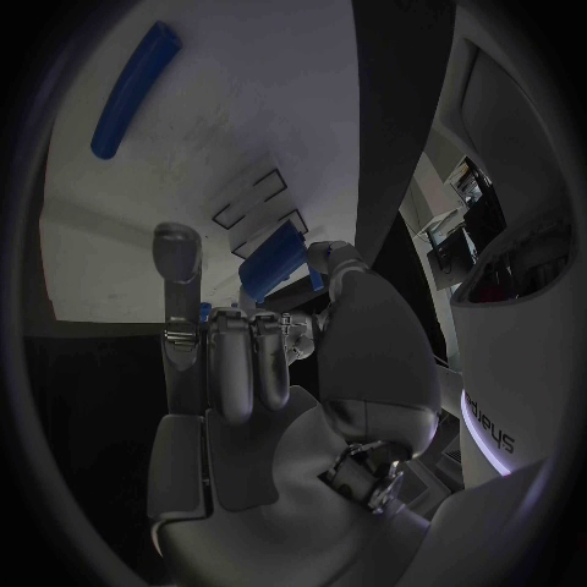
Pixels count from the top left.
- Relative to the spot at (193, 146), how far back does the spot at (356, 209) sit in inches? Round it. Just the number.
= 5
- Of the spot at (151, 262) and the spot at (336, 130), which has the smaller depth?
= spot at (336, 130)
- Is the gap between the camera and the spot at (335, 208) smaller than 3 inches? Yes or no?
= No
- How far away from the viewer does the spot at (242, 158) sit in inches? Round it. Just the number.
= 3
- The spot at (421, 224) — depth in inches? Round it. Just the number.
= 40
